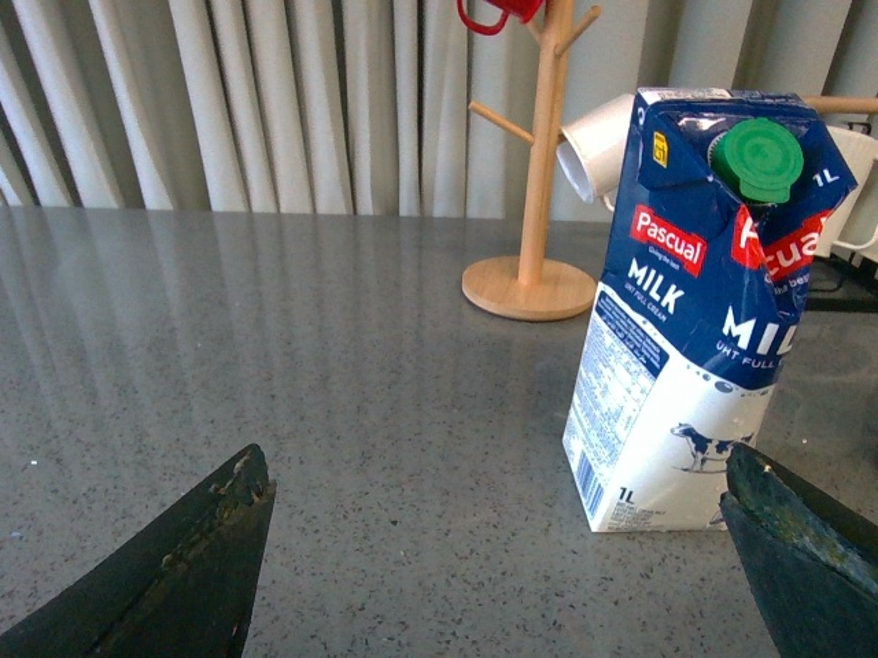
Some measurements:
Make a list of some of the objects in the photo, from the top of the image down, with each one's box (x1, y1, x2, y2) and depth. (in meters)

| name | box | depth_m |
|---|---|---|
| white curtain | [0, 0, 878, 221] | 0.658 |
| wooden mug rack | [462, 0, 878, 321] | 0.511 |
| blue milk carton | [564, 89, 856, 532] | 0.191 |
| white mug | [557, 93, 634, 211] | 0.435 |
| white mug | [815, 126, 878, 258] | 0.464 |

